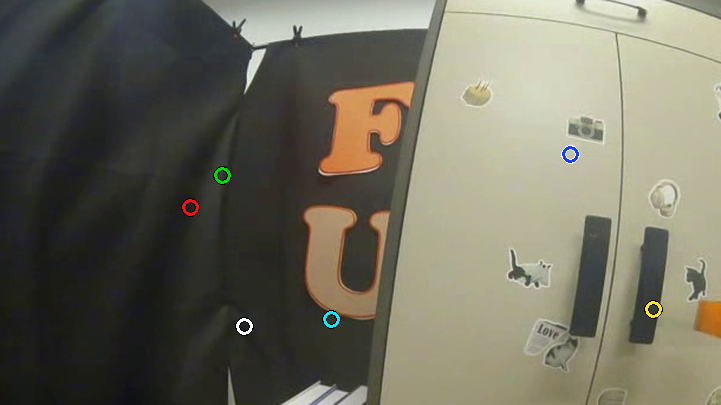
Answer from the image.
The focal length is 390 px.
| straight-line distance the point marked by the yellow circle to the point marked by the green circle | 109.6 cm |
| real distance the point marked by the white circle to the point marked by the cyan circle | 29.0 cm |
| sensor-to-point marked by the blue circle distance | 40.0 cm |
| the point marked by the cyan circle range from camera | 100.5 cm |
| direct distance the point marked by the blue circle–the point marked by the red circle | 90.7 cm |
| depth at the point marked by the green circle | 108.9 cm |
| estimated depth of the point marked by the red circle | 96.2 cm |
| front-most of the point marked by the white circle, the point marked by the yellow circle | The point marked by the yellow circle |
